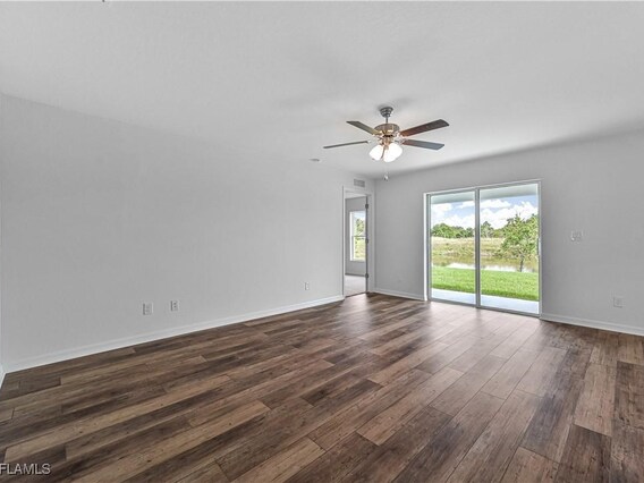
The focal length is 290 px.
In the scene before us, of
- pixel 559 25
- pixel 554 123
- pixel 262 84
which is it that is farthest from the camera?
pixel 554 123

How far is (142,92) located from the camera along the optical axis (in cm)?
281

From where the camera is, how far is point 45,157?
3067 mm

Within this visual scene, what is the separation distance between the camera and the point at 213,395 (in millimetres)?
2357

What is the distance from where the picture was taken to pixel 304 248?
526 cm

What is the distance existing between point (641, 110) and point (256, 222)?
4.93 meters

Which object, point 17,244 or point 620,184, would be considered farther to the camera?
point 620,184

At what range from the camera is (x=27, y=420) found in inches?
82.4

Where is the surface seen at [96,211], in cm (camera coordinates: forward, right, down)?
(331, -248, -33)

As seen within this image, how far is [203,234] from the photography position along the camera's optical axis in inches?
161

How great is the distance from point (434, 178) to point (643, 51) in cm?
360

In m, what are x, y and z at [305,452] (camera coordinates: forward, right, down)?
(1.69, -0.09, 1.24)

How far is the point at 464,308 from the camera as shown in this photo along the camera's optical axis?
4.95 meters

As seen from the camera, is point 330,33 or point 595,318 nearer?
point 330,33

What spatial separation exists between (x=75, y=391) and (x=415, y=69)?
383 cm

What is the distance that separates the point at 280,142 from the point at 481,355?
12.1 feet

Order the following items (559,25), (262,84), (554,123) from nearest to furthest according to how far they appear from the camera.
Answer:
(559,25) < (262,84) < (554,123)

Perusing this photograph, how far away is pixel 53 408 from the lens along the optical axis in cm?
223

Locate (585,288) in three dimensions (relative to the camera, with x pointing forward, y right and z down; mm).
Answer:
(3950, 3802, 678)

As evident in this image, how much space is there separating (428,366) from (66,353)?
3.70 m

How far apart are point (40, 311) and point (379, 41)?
397 cm

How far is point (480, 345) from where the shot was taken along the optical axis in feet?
10.7

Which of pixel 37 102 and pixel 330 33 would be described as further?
pixel 37 102
